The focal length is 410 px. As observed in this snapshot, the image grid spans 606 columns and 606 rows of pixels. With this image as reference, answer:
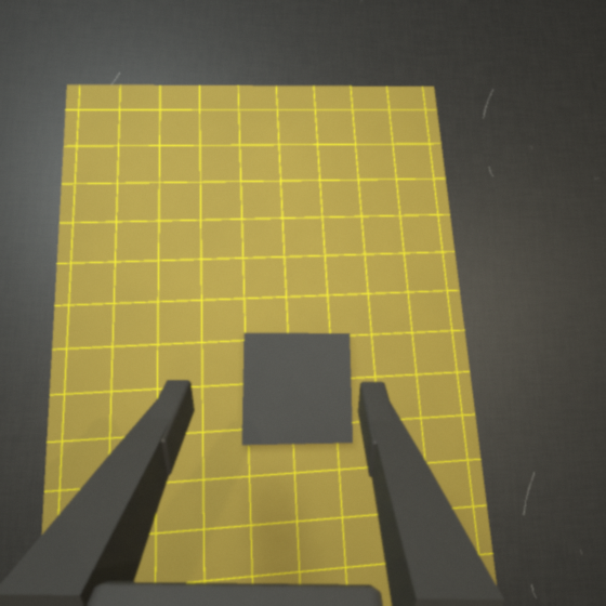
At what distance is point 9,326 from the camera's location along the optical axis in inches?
8.96

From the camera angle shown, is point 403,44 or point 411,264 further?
point 403,44

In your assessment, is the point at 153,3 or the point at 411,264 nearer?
the point at 411,264

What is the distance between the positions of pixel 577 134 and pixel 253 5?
0.237m

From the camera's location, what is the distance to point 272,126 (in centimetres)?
26.1

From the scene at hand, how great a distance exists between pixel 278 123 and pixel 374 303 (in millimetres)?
130

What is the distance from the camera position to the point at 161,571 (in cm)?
21.0

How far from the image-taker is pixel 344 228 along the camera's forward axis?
0.827ft

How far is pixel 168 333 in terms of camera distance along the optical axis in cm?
23.2

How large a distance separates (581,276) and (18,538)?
0.354 meters

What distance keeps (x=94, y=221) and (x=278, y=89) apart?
143 millimetres

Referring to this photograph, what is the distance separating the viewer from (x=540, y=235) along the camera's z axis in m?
0.263

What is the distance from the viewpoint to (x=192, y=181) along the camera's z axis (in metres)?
0.250

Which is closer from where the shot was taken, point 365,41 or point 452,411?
point 452,411

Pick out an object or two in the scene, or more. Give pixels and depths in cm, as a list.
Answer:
- tile [297, 389]: 22.8 cm

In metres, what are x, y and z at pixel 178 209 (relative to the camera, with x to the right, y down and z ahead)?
(-0.075, -0.056, 0.246)

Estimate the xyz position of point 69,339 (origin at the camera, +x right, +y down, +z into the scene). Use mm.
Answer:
(-130, 20, 228)

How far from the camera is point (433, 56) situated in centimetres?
28.1
